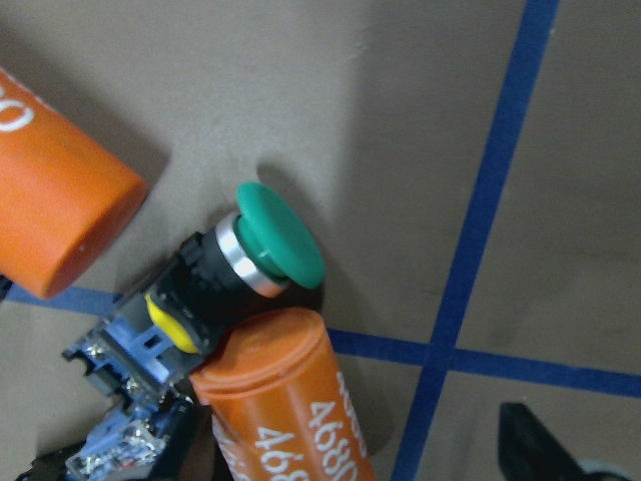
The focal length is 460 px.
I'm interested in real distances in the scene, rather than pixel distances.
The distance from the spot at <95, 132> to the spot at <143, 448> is 4 inches.
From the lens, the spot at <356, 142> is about 6 inches away.
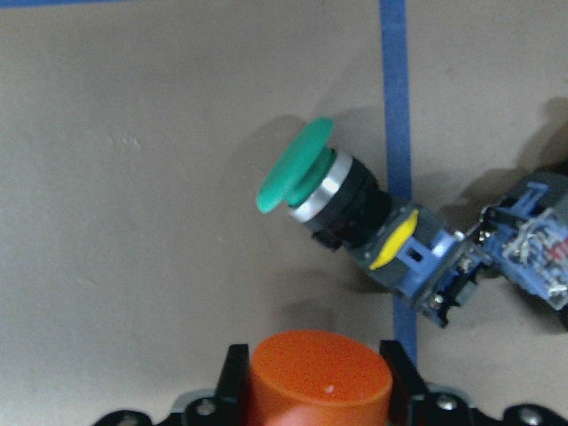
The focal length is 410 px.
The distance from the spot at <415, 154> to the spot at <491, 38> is 2 inches.
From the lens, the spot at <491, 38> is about 6 inches away.
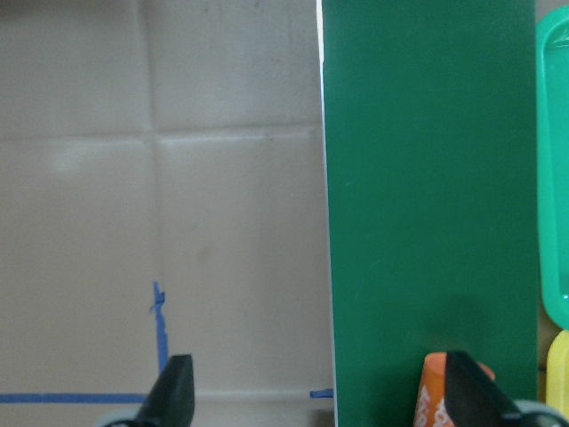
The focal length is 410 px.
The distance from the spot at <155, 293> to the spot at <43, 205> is 5 inches.
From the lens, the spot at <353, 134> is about 12 inches away.
